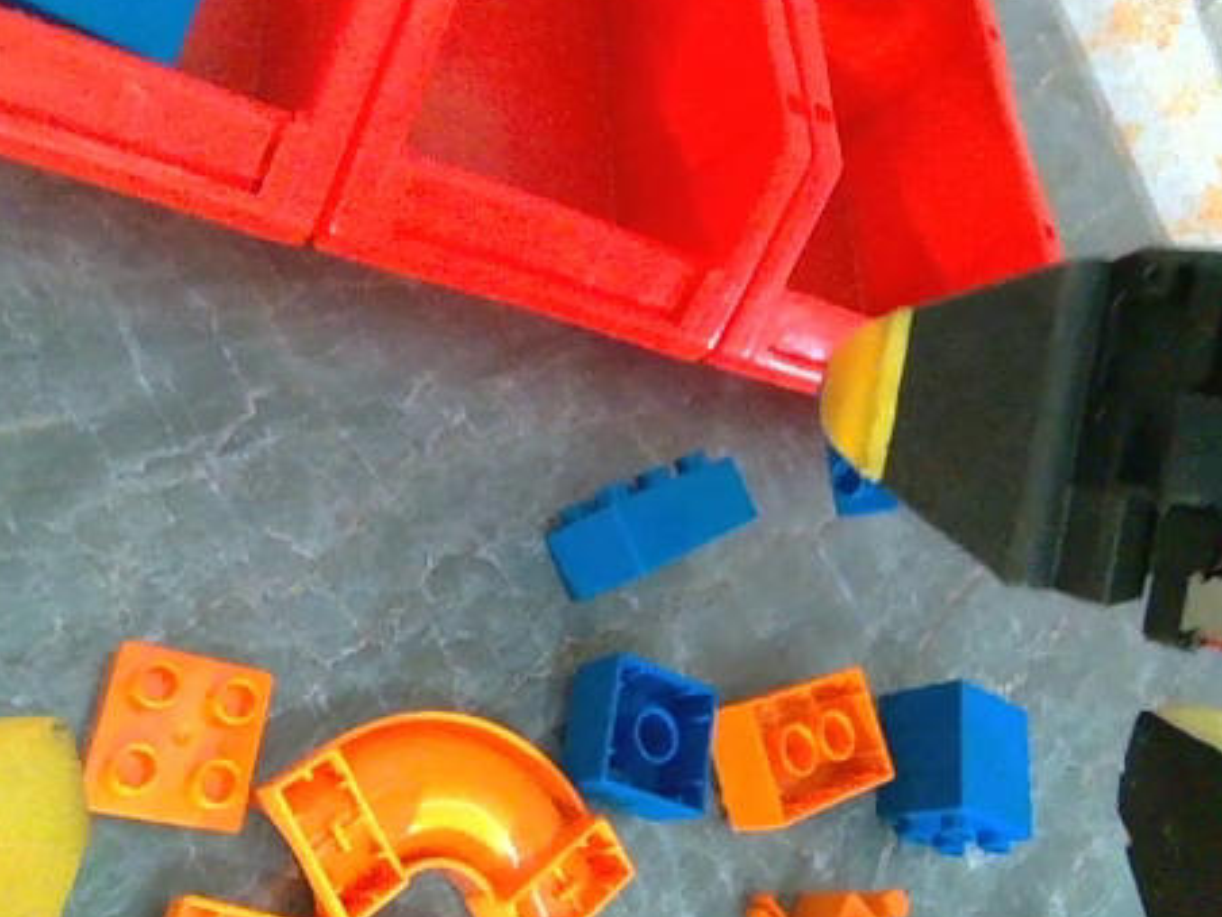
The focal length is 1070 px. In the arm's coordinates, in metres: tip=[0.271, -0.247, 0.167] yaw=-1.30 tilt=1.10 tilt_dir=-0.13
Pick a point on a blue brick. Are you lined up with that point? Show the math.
Blue brick: at (639, 729)
Going straight down, the gripper lands at: (117, 874)
Error right in the picture ~ 0.114 m
Error up in the picture ~ 0.038 m
Picture right, in the arm's axes = (cos(yaw), sin(yaw)) = (cos(-1.30), sin(-1.30)) = (0.267, -0.964)
Picture up, in the arm's axes = (-sin(yaw), cos(yaw)) = (0.964, 0.267)
Move = error right * picture right + error up * picture up = 0.114 * (0.267, -0.964) + 0.038 * (0.964, 0.267) = (0.067, -0.100) m
Target = tip + move = (0.271, -0.247) + (0.067, -0.100) = (0.338, -0.347) m
Length of the move = sqrt(0.067**2 + (-0.100)**2) = 0.120 m
Lined up (within 0.02 m)? 0.120 >= 0.02, so no
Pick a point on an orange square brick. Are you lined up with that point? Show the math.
Orange square brick: at (171, 756)
Going straight down, the gripper lands at: (117, 874)
Error right in the picture ~ 0.002 m
Error up in the picture ~ 0.020 m
Picture right, in the arm's axes = (cos(yaw), sin(yaw)) = (cos(-1.30), sin(-1.30)) = (0.267, -0.964)
Picture up, in the arm's axes = (-sin(yaw), cos(yaw)) = (0.964, 0.267)
Move = error right * picture right + error up * picture up = 0.002 * (0.267, -0.964) + 0.020 * (0.964, 0.267) = (0.020, 0.003) m
Target = tip + move = (0.271, -0.247) + (0.020, 0.003) = (0.291, -0.244) m
Length of the move = sqrt(0.020**2 + 0.003**2) = 0.02022 m
Lined up (within 0.02 m)? 0.02022 >= 0.02, so no
